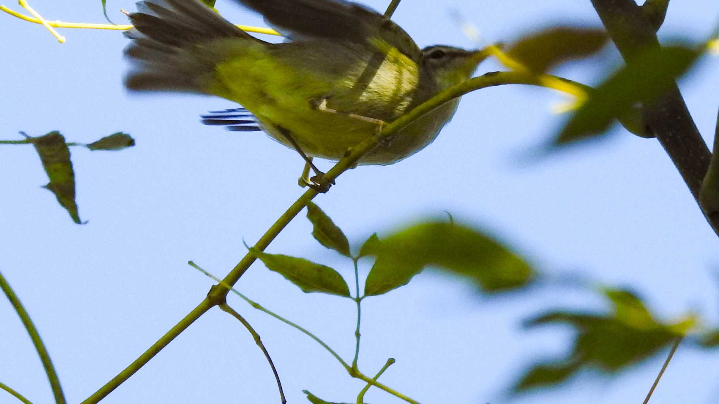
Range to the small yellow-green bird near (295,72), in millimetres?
The small yellow-green bird near (295,72) sits about 439mm away.
